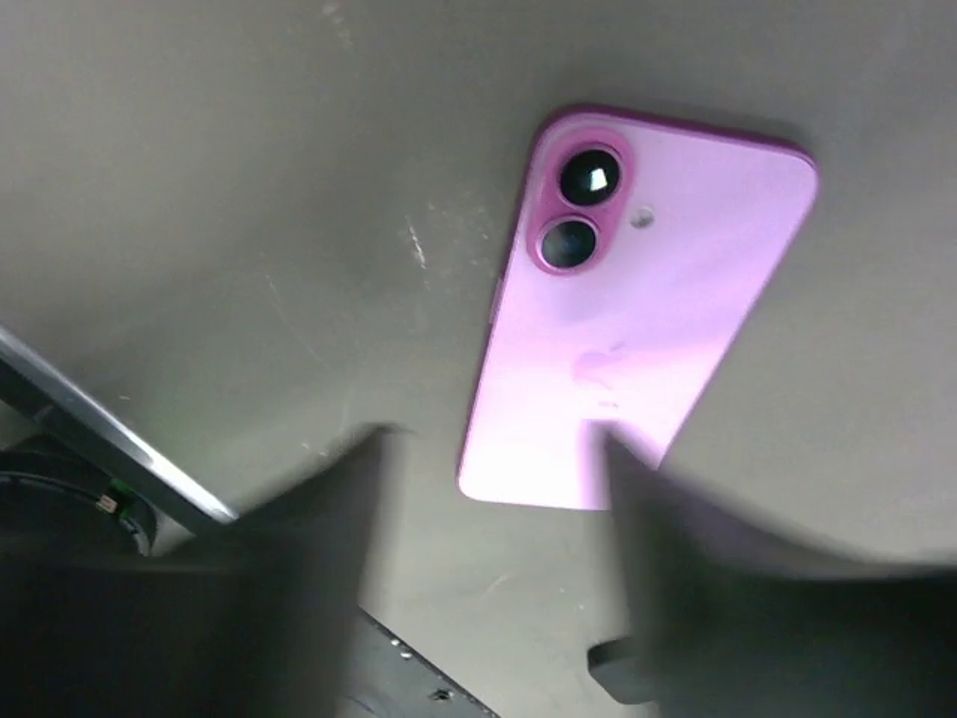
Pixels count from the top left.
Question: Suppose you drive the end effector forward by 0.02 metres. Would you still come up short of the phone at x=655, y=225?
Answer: Yes

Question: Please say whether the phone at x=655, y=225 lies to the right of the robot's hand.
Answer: Yes

